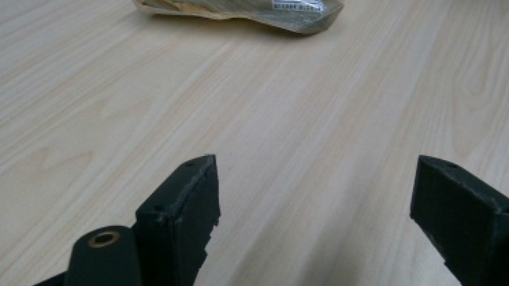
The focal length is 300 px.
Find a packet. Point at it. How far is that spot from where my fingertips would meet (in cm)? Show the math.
Where the fingertips would meet: at (317, 173), depth ≈ 11.2 cm
Packet: at (301, 13), depth ≈ 19.7 cm
Ahead = object depth - fingertip depth = 19.7 - 11.2 = 8.5 cm
Right of the fingertips ≈ -0.2 cm
Down from the fingertips ≈ -10.2 cm
Total distance = √(ahead² + right² + down²) = √(8.5² + (-0.2)² + (-10.2)²) = 13.3 cm
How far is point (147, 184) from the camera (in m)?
0.14
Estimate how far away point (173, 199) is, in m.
0.07
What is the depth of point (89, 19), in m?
0.21
